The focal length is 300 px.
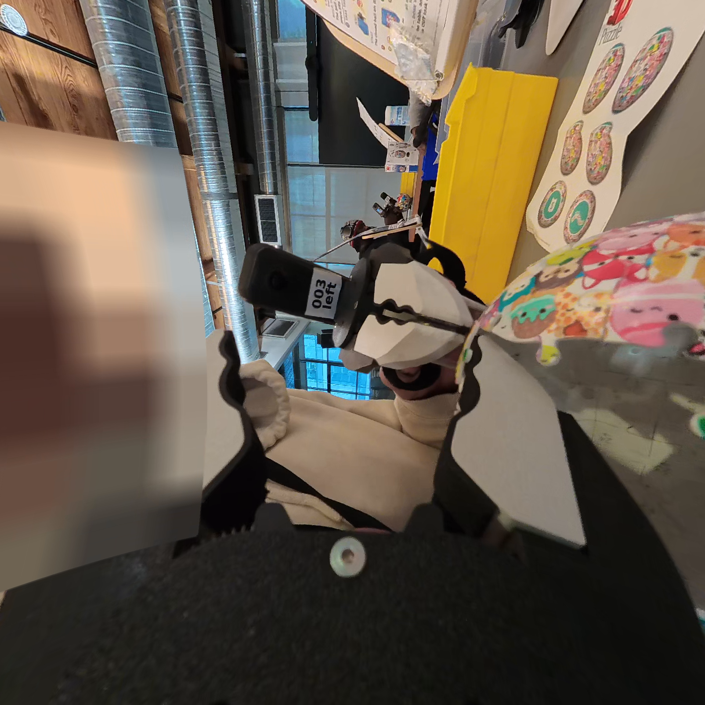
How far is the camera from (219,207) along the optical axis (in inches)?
125.93

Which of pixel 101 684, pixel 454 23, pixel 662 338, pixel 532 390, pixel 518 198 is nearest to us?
pixel 101 684

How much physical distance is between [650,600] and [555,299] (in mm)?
70

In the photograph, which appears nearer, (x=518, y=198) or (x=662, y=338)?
(x=662, y=338)

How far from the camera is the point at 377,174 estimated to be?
4.681m

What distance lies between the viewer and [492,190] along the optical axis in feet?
1.259

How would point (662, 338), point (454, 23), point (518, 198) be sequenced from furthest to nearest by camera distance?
point (518, 198)
point (454, 23)
point (662, 338)

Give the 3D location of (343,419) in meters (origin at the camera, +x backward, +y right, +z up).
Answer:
(-0.413, -0.012, -0.094)

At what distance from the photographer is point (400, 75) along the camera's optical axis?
1.382 ft

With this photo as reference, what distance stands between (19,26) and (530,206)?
3.180 metres

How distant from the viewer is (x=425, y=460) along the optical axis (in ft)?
1.220

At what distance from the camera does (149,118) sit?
228.8 centimetres

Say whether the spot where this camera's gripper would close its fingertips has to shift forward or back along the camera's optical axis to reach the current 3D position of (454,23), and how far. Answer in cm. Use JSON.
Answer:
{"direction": "forward", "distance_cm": 16.4}

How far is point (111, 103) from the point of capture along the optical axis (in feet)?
7.200

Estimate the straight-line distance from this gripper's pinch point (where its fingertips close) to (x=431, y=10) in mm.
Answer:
419

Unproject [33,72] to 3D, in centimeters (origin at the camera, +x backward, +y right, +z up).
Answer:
(-206.6, -222.5, 195.4)

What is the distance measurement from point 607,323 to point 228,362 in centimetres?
10.9

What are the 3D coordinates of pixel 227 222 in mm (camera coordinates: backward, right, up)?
(-3302, -1396, 1453)

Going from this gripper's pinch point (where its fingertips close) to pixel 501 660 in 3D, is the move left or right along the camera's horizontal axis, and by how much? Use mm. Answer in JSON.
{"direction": "right", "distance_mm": 20}

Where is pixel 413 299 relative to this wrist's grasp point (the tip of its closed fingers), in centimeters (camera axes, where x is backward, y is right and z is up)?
(-0.3, 3.0, 1.6)

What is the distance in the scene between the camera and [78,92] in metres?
2.361

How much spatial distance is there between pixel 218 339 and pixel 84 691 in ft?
0.297

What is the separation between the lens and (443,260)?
19.5cm

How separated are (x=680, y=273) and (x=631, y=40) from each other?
30.9 cm

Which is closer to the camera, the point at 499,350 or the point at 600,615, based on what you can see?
the point at 600,615

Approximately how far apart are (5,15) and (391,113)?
2.335m

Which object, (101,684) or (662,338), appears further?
(662,338)
